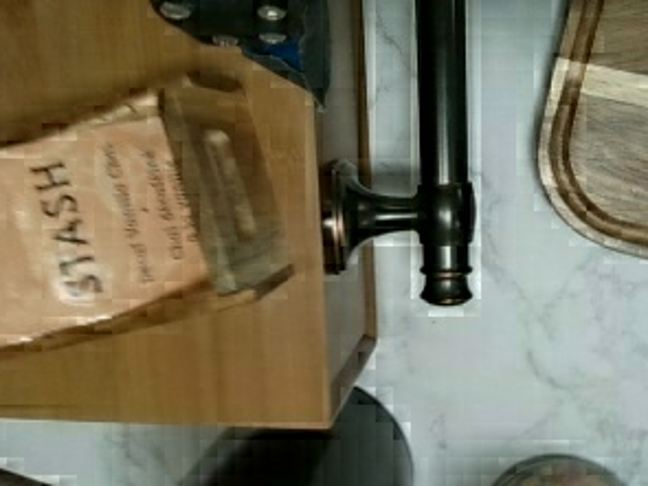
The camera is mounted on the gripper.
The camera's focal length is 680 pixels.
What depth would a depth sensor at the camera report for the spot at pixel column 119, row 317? Approximately 239 mm
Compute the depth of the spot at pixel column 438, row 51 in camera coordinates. Approximately 293 mm
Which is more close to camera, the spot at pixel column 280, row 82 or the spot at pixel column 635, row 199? The spot at pixel column 280, row 82
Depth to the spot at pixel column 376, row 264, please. Approximately 401 mm
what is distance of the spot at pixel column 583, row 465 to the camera Approximately 388 mm
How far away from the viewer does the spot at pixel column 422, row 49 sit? Approximately 297 mm
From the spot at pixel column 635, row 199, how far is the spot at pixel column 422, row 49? Approximately 144 mm
